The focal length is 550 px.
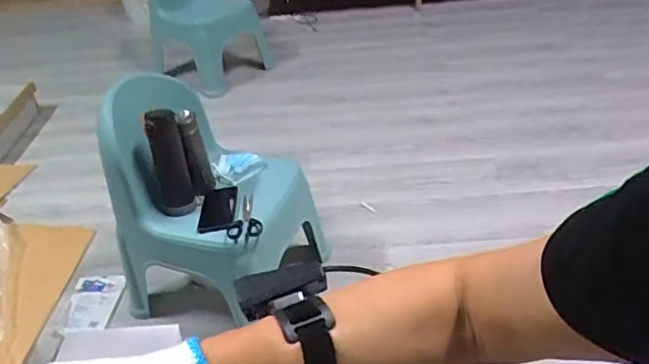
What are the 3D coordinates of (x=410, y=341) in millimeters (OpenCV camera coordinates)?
(60, 111, 382)

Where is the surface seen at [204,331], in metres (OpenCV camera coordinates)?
(-0.332, 0.414, 1.518)

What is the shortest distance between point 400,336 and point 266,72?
225.6 cm

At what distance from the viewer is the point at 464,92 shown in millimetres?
2404

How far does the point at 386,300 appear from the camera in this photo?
15.14 inches

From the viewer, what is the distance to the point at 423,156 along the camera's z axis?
200.5 cm

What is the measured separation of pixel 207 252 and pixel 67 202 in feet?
3.096

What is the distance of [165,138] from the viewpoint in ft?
3.788

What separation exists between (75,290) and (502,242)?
1.240 meters

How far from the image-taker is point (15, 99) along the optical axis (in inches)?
80.37

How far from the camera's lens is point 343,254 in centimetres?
160.4

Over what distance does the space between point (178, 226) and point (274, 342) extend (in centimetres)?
90.1

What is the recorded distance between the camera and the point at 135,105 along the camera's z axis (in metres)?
1.199

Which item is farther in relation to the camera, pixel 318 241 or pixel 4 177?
pixel 318 241

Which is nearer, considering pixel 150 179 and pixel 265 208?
pixel 150 179

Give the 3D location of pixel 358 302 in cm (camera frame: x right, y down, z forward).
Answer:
(2.4, 8.5, 38.8)

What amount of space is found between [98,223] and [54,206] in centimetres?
23.8

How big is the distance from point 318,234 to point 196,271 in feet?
1.446

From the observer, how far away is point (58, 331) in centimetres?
136.7

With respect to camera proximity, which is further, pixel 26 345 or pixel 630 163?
pixel 630 163

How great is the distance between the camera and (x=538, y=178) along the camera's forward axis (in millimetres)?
1870

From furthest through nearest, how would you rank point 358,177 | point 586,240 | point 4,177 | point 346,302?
point 358,177 → point 4,177 → point 346,302 → point 586,240

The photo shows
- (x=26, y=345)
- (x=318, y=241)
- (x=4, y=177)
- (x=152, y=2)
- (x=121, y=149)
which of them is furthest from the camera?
(x=152, y=2)
